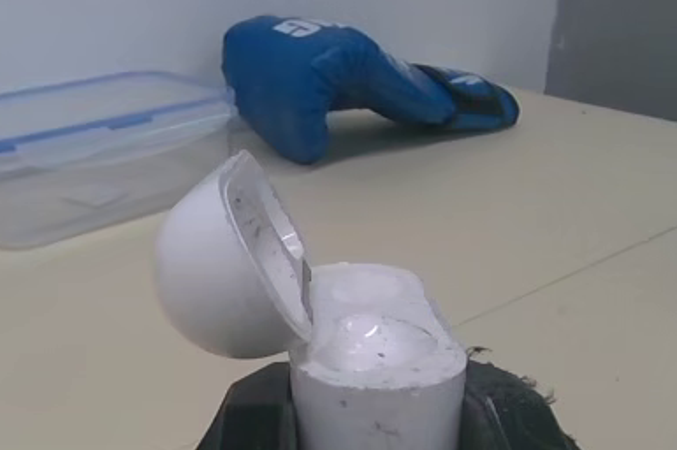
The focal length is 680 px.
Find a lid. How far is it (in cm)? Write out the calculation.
Pixel: (231, 268)
Opposite edges: (189, 194), (275, 351)
Span in the image = √((275 − 189)² + (351 − 194)²) = 179 px
Physical span ≈ 2.0 cm
Distance from the camera = focal length × physical span ÷ span in the image = 680 × 2.0 ÷ 179 = 7.6 cm
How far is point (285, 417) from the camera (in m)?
0.08
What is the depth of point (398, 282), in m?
0.10
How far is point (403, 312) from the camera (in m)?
0.09
